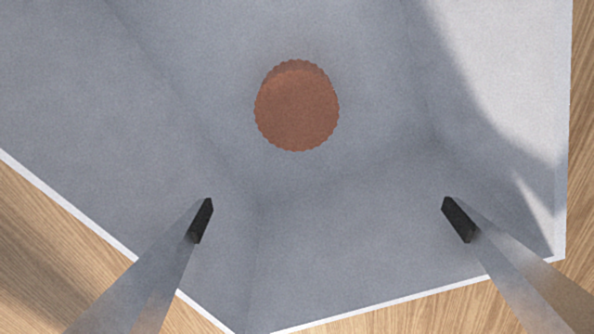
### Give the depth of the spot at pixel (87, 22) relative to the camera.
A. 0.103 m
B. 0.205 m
A

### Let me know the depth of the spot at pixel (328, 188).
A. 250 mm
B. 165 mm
B

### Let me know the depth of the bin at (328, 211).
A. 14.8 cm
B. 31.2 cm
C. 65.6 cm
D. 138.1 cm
A

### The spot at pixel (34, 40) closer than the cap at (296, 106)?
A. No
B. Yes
B

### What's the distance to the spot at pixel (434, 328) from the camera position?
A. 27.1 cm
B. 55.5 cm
A

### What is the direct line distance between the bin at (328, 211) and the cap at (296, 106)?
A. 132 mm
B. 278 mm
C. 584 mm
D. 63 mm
D

